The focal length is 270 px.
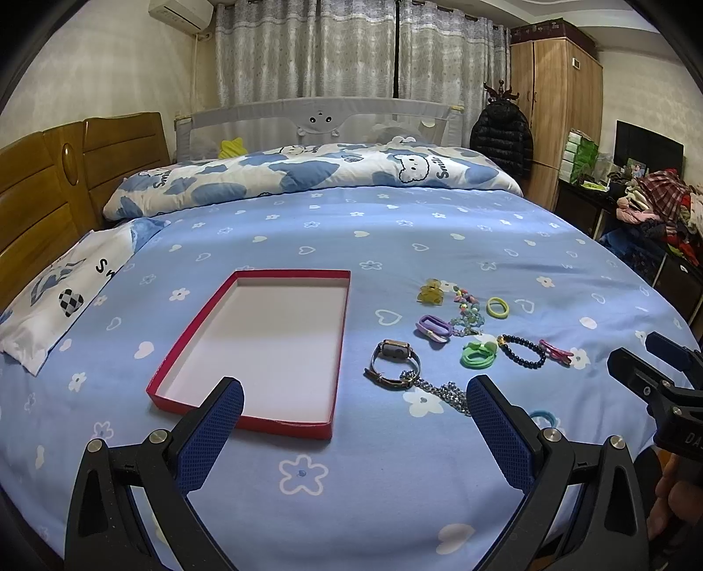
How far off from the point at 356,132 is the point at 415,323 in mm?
1546

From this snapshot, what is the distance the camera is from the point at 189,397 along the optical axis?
25.4 centimetres

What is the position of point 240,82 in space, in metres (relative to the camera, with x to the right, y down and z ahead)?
(-0.959, -1.826, 1.558)

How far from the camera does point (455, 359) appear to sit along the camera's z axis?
12.38 inches

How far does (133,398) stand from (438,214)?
85.4cm

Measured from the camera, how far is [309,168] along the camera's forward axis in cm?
97.6

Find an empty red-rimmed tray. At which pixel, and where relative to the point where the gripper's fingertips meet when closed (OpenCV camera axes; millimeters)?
[200, 314], offset (-223, -15, 215)

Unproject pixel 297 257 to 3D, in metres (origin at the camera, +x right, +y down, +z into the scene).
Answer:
(-0.119, -0.089, 0.541)

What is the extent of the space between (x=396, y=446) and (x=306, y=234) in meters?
0.527

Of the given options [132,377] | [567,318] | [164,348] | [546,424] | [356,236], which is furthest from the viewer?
[356,236]

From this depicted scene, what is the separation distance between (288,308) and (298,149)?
45.50 inches

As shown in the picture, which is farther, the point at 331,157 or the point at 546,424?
the point at 331,157

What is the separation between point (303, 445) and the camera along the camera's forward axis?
219 mm

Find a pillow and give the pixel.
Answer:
[62, 299]

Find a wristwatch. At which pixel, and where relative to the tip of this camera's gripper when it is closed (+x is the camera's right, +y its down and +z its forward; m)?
(392,357), offset (0.045, 0.034, 0.192)

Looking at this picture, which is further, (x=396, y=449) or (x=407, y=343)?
(x=407, y=343)

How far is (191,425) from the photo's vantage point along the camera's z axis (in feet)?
0.223

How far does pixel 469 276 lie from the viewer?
48.5cm

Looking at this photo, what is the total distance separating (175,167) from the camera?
3.203 ft

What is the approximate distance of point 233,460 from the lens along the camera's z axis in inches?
7.78
